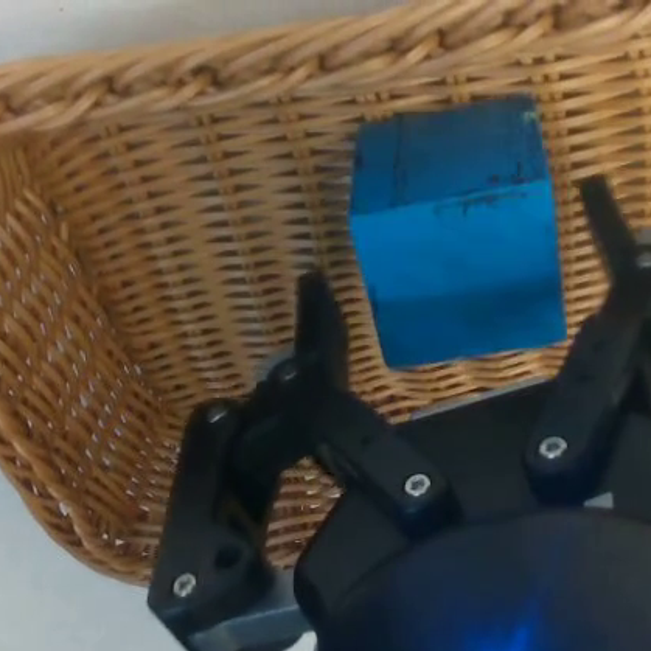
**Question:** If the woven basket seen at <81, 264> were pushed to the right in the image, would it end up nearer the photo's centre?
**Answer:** Yes.

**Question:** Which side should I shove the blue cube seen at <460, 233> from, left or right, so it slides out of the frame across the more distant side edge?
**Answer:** Right.

